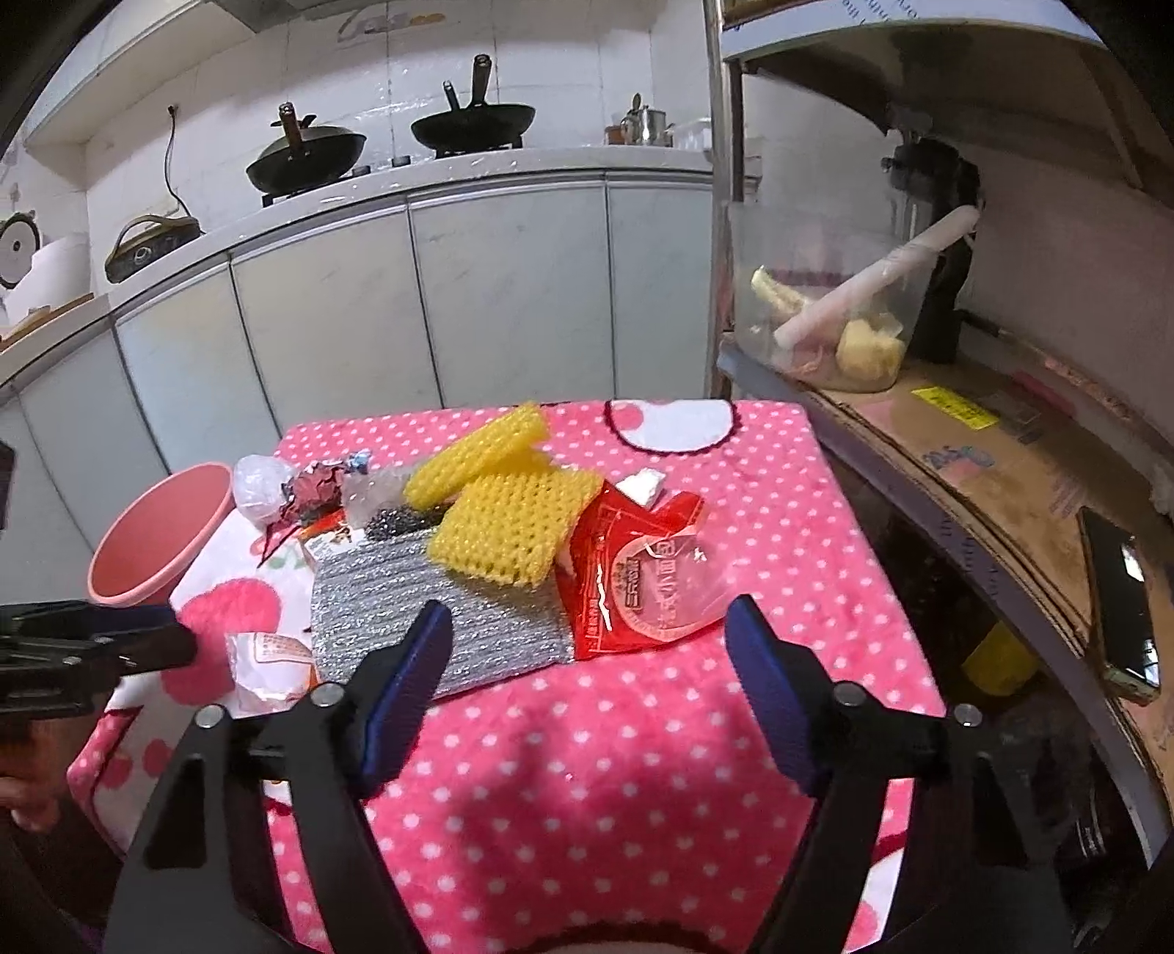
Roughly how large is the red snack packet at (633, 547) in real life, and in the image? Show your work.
Actual size: about 8.1 cm
Edge pixels: (621, 493), (656, 646)
Apparent size = sqrt((656 - 621)^2 + (646 - 493)^2) = 157 px
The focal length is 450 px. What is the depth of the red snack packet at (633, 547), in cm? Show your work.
Depth = focal length * actual size / apparent size = 450 * 8.1 / 157 = 23.2 cm
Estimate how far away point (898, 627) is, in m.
0.196
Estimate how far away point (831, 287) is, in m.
0.392
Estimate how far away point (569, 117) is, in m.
1.075
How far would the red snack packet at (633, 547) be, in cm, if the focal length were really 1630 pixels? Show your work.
Depth = focal length * actual size / apparent size = 1630 * 8.1 / 157 = 84.1 cm
